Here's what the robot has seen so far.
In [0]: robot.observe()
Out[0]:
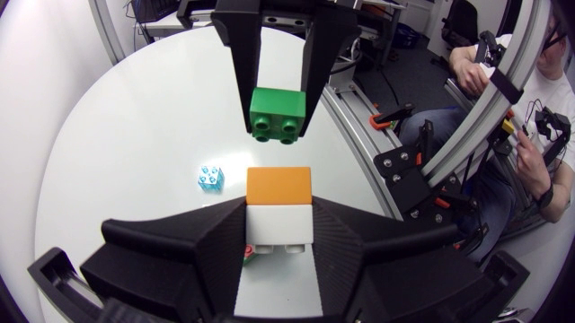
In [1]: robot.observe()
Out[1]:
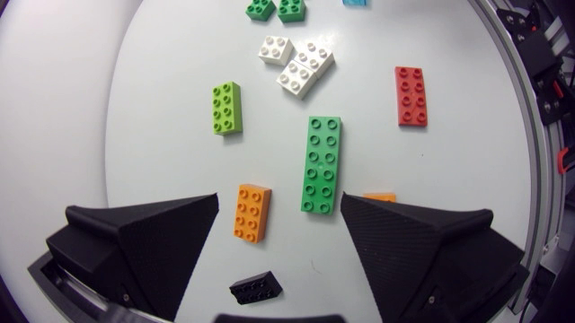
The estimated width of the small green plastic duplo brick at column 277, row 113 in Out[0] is 30 millimetres.
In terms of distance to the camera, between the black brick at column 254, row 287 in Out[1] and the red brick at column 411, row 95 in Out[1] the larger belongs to the black brick.
